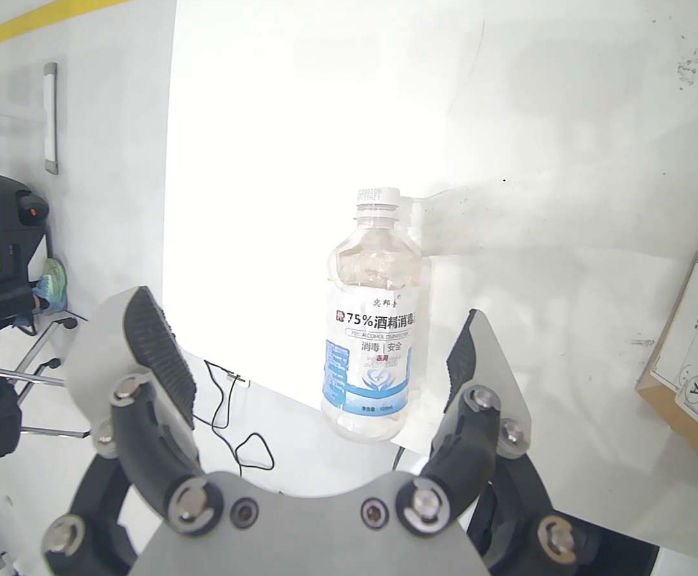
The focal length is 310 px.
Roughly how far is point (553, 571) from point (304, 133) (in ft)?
0.933

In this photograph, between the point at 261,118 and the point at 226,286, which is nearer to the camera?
the point at 261,118

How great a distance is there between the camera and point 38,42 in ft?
3.829

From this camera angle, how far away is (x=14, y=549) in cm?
250.1

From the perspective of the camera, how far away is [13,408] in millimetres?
1011

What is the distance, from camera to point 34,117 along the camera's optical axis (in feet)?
3.717

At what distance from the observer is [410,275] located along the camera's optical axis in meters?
0.210

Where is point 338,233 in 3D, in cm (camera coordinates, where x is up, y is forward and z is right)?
(4.6, 26.3, -0.9)

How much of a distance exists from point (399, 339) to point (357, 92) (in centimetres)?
18.9

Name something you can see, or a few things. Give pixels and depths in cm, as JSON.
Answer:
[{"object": "white cap", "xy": [388, 196], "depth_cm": 20.0}, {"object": "white table", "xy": [364, 84], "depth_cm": 23.7}]

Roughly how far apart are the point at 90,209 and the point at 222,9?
4.624ft

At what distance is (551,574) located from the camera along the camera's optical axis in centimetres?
6.3

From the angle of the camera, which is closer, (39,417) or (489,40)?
(489,40)

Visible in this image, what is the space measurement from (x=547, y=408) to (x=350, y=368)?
149 millimetres

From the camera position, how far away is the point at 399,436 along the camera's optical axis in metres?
0.274

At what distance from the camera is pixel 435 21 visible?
0.704ft

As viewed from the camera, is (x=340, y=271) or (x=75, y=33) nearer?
(x=340, y=271)

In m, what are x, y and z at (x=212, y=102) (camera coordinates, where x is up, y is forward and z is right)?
(0.177, 0.279, -0.128)
